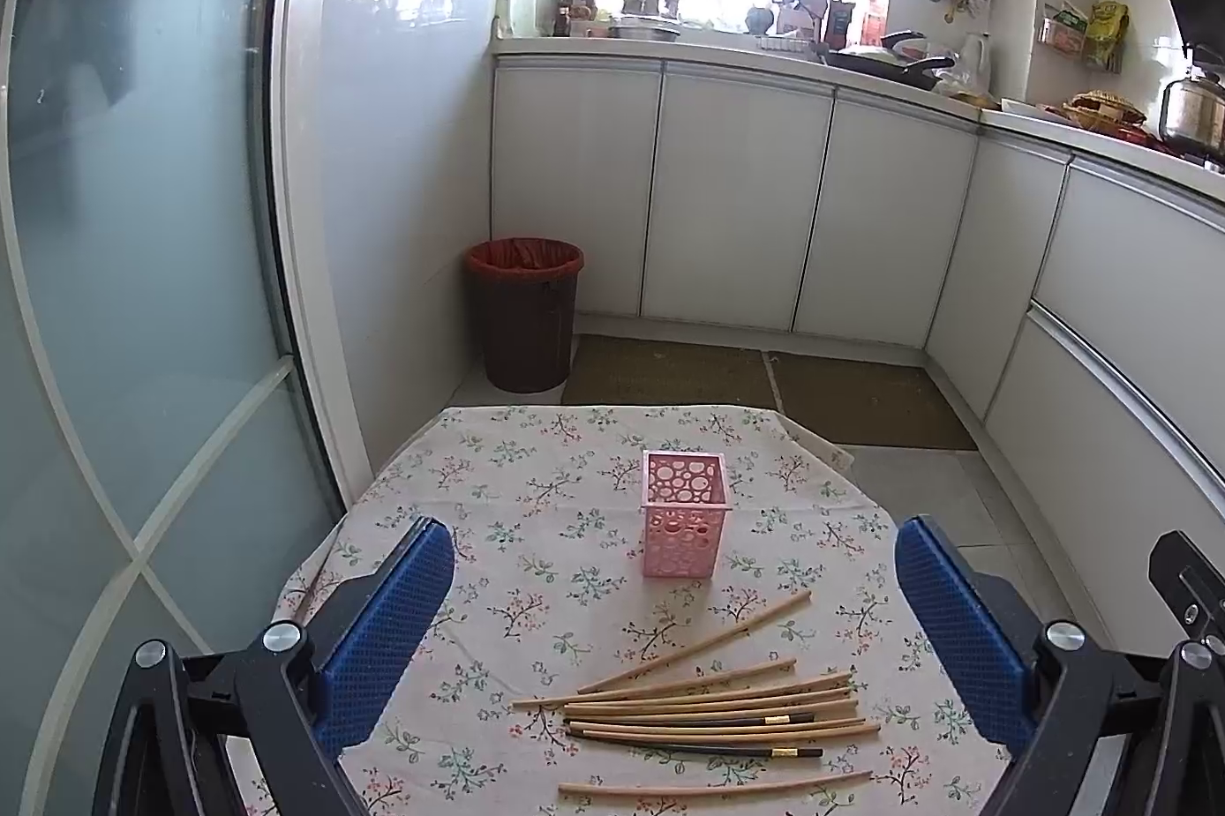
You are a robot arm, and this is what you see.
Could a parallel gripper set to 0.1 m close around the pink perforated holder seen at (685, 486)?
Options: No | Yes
Yes
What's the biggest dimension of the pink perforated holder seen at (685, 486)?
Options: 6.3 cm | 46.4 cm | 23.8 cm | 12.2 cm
12.2 cm
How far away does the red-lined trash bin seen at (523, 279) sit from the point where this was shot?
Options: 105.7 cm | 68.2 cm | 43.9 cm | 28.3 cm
105.7 cm
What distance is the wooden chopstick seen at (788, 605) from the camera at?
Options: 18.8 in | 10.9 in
18.8 in
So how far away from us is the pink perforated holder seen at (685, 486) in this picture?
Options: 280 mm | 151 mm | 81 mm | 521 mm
521 mm
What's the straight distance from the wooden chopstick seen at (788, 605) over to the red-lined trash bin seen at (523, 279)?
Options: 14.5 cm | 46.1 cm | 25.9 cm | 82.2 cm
82.2 cm
